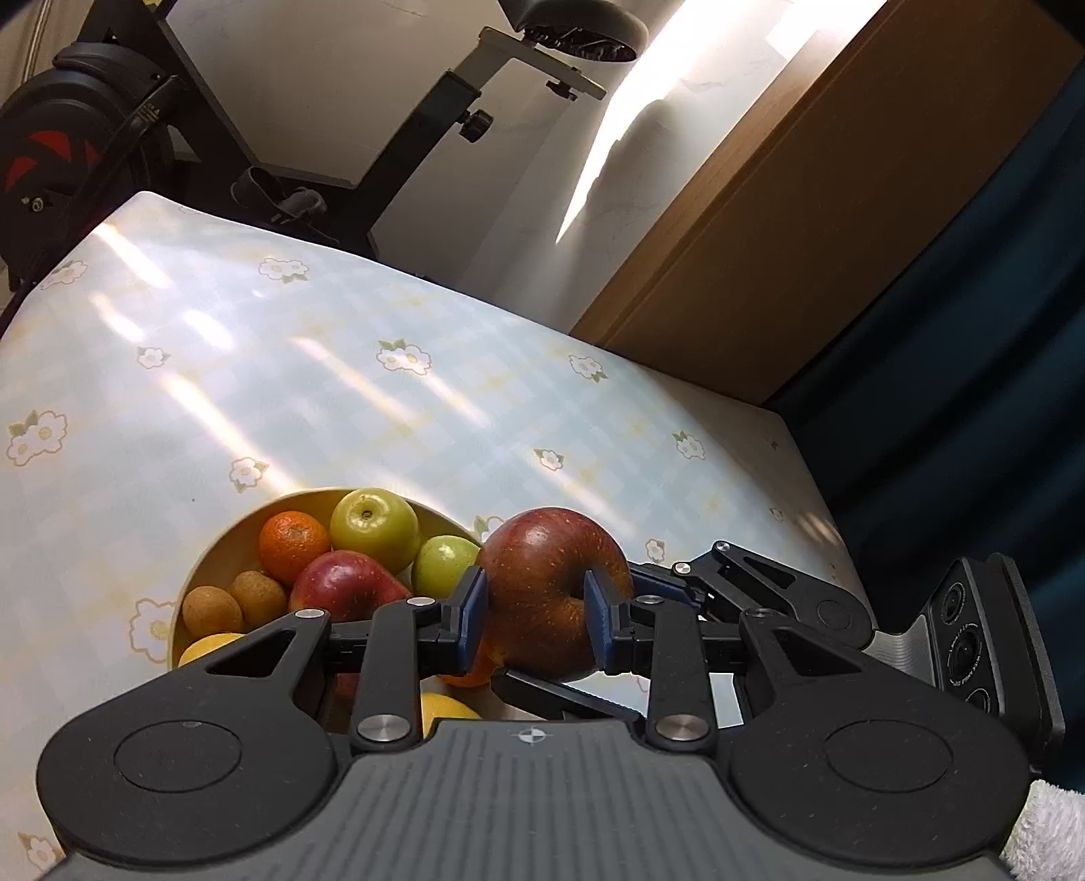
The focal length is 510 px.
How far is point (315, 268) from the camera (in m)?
0.39
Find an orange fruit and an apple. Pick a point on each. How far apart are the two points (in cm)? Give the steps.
Orange fruit: at (291, 537), depth ≈ 21.6 cm
Apple: at (374, 524), depth ≈ 23.3 cm
Difference in the image plane ≈ 3.7 cm
Depth difference = 23.3 - 21.6 = 1.7 cm
Straight-line distance = sqrt(difference in the image plane^2 + depth difference^2) = sqrt(3.7^2 + 1.7^2) = 4.1 cm
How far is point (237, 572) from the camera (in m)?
0.21
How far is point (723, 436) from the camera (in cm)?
57.0
